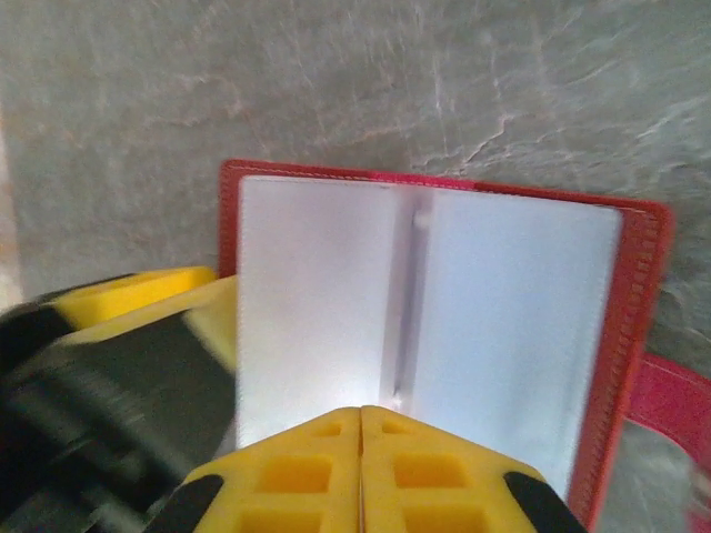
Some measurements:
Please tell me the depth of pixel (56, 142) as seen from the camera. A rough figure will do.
Somewhere near 15 inches.
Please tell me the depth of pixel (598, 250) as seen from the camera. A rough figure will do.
Somewhere near 5 inches.
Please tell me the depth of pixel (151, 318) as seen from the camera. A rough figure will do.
Somewhere near 5 inches.
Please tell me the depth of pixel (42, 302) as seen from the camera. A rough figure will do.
Somewhere near 7 inches.
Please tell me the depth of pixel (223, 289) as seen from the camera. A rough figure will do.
Somewhere near 6 inches.
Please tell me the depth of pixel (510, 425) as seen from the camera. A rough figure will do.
Somewhere near 6 inches.
